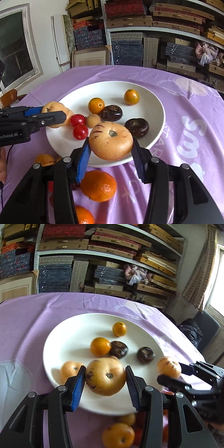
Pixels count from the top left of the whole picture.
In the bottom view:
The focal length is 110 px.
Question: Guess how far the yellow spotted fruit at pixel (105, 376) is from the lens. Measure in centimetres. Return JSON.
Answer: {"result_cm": 9.7}

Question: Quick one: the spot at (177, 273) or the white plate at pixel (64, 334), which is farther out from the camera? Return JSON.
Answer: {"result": "spot at (177, 273)"}

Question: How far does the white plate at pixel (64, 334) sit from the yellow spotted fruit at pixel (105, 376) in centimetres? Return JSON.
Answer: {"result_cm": 16.4}

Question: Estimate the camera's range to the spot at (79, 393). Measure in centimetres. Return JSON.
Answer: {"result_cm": 8.0}

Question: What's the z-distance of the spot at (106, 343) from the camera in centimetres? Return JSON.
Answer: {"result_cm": 20.0}

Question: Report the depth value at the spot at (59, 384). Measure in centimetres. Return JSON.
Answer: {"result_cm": 12.2}

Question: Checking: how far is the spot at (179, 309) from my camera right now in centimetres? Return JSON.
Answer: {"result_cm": 134.7}

